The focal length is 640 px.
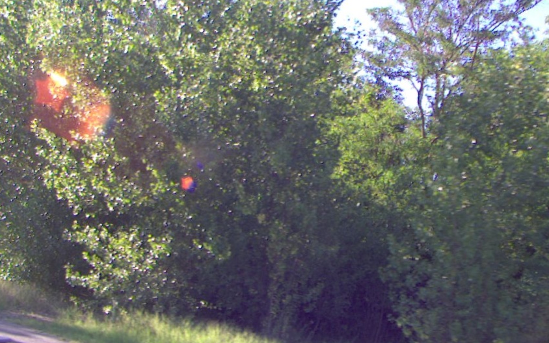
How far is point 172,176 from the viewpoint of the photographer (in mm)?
10083

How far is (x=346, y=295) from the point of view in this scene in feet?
40.5

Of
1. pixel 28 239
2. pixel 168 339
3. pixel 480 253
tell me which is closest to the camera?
pixel 168 339

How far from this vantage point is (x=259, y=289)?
36.9 feet

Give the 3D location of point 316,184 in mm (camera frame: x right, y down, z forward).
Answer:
(677, 213, 10416)

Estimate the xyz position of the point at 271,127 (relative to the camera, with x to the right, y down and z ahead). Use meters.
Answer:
(-0.05, -0.65, 10.39)

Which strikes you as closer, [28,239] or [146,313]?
[146,313]

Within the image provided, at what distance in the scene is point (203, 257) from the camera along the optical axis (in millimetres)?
10241

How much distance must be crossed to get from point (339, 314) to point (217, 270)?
3.22 meters

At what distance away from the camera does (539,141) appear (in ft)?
28.9

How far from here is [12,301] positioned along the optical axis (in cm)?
1121

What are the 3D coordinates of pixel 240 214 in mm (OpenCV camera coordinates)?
(-588, 729, 11048)

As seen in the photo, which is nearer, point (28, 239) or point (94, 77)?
point (94, 77)

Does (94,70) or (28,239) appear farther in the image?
(28,239)

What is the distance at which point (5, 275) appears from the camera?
12667 mm

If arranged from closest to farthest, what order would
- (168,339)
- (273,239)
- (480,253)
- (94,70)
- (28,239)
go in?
(168,339) < (480,253) < (273,239) < (94,70) < (28,239)

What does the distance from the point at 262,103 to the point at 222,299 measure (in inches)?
139

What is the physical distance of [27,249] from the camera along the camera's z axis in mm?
12083

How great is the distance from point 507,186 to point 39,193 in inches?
352

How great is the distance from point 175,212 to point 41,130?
169 inches

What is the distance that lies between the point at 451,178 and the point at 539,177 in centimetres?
145

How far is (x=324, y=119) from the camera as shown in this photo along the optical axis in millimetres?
10709

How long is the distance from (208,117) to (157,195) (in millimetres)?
1402
